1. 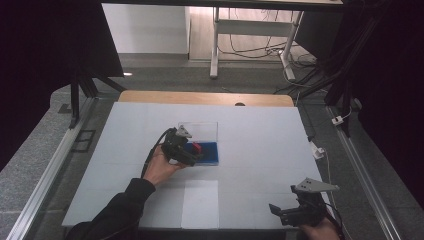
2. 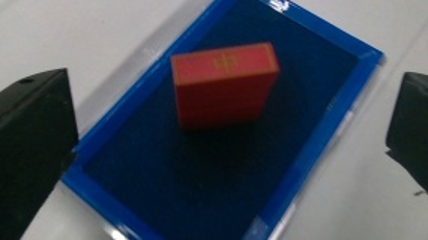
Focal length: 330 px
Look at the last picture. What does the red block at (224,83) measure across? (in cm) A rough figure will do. 3
